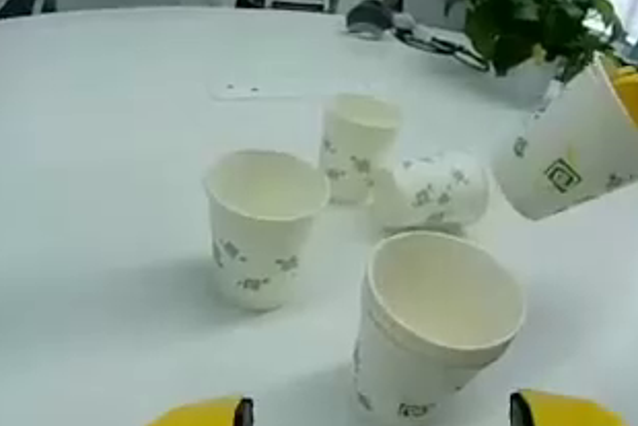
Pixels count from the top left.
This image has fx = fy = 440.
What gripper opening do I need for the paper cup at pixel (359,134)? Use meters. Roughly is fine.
0.05
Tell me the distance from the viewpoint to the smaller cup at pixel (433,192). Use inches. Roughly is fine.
14
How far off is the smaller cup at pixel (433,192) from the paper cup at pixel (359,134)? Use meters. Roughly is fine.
0.08
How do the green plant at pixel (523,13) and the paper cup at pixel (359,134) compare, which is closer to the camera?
paper cup
